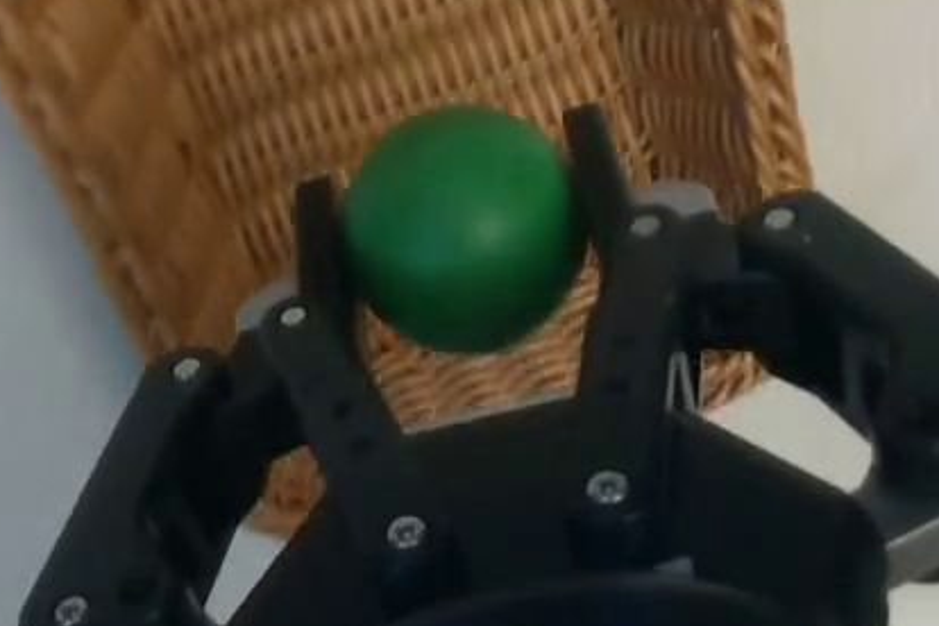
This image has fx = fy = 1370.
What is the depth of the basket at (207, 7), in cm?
35.0
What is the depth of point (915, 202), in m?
0.453
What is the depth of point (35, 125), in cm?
35.0
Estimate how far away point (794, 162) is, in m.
0.372
